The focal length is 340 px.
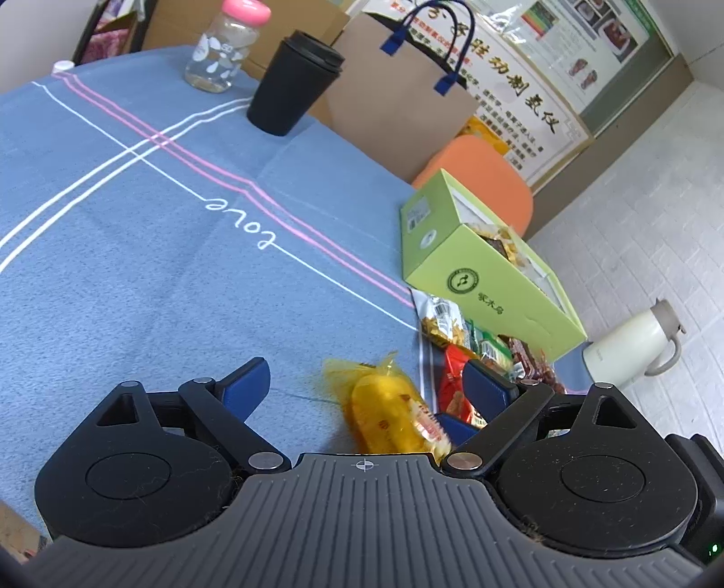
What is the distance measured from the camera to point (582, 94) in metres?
0.879

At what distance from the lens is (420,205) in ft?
1.382

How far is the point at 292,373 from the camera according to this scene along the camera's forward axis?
0.202 meters

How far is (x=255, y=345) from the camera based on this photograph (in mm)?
196

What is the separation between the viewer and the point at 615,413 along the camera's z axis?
0.070 meters

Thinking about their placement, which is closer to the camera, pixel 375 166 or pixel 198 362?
pixel 198 362

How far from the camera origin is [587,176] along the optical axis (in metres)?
1.072

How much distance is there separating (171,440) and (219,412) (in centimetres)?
1.5

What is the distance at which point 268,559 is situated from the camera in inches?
1.42

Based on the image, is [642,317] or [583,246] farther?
[583,246]

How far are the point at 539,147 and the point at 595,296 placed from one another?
572 mm

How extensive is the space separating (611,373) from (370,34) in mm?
1010

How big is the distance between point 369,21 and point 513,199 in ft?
2.037

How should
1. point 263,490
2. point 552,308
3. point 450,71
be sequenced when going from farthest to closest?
point 450,71 → point 552,308 → point 263,490

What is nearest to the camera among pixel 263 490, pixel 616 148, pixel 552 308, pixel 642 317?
pixel 263 490

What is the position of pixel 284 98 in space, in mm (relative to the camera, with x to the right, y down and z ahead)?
(-100, -220, 346)

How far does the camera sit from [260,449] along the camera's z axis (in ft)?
0.209

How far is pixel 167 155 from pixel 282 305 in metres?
0.171

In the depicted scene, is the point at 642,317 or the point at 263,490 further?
the point at 642,317

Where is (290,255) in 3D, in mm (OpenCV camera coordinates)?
(-64, -24, 268)

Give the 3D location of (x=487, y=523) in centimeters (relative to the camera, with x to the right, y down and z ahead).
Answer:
(2.0, 4.0, 4.4)

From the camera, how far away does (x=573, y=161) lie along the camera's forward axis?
3.455 feet

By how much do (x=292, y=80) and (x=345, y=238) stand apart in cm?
19.8
